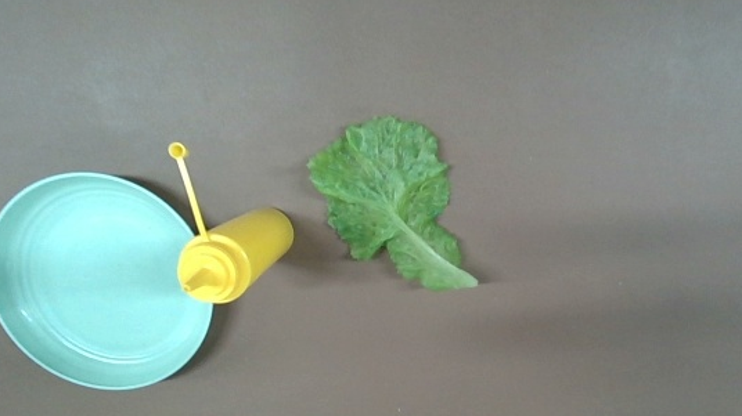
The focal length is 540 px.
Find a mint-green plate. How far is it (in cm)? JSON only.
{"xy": [82, 248], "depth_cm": 47.9}
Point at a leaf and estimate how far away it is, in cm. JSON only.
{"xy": [381, 177], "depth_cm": 45.7}
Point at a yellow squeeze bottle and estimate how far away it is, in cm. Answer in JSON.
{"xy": [224, 260], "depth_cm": 33.9}
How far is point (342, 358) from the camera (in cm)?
51.4
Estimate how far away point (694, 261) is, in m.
0.494
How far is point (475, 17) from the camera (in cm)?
44.1
